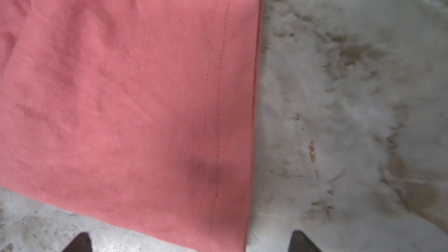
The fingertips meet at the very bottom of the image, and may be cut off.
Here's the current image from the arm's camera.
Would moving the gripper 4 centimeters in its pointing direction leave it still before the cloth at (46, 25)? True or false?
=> true
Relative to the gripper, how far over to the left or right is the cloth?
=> 7.7 centimeters to the left
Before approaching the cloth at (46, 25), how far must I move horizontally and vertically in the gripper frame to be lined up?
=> 7.7 centimeters to the left, then 5.9 centimeters up
